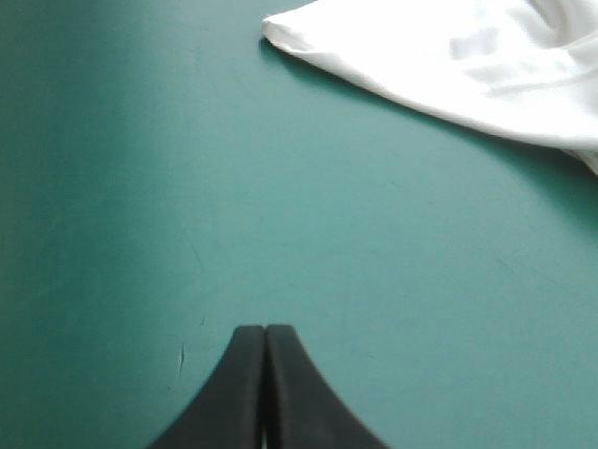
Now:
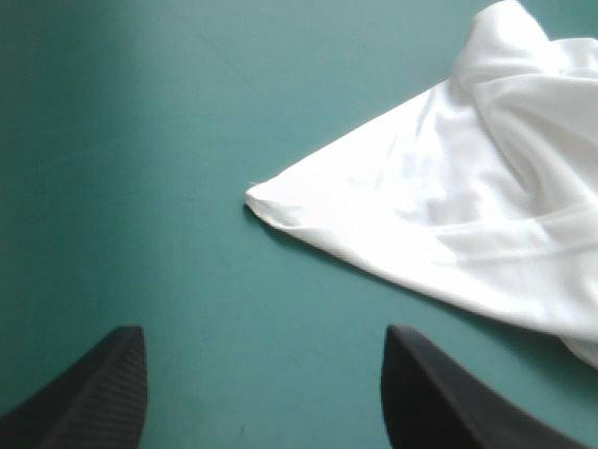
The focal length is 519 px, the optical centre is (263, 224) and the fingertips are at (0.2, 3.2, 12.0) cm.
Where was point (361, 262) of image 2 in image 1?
[376, 88]
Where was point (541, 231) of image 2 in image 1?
[567, 56]
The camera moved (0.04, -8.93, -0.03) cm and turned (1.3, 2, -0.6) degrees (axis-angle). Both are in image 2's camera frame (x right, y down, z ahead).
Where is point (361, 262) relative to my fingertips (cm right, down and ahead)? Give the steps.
Match in image 1: (376, 88)
Lens distortion: small
Without the rotation = (376, 88) rotated by (-1.3, -2, 0.6) degrees = (358, 102)
Disparity in y = 102 - 262 = -160 px
Pixels from centre = 102 - 224 = -122 px
Depth = (focal length · move down - pixels from centre · move ahead) / disparity = (519 · (-8.93) - (-122) · (-0.03)) / (-160) = (-4634.67 - 3.66) / (-160) = -4638.33 / (-160) = 29.0 cm
Right of the camera = (x - centre x) · depth / focal length = (361 - 263) · 29.0 / 519 = 5.5 cm
Down from the camera = (y - centre y) · depth / focal length = (262 - 224) · 29.0 / 519 = 2.1 cm
From the fingertips = (right, down, depth) - fingertips = (5.5, 2.1, 29.0) - (0.2, 3.2, 12.0) = (5.3, -1.1, 17.0) cm
Would closing now pinch that exact spot? no
